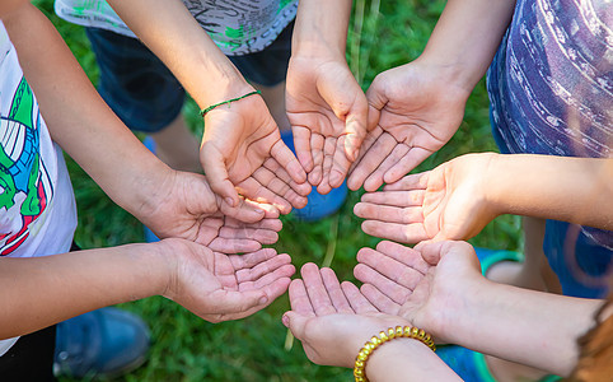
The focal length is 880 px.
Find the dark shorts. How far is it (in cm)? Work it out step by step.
Location: (159, 84)
Edges: (98, 84), (286, 66)
Apparent size = sqrt((286 - 98)^2 + (84 - 66)^2) = 189 px
Real size ≈ 27.0 cm
Distance from the camera = focal length * real size / apparent size = 880 * 27.0 / 189 = 125.7 cm
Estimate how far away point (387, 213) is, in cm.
114.7
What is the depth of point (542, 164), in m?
0.98
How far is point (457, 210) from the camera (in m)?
1.06
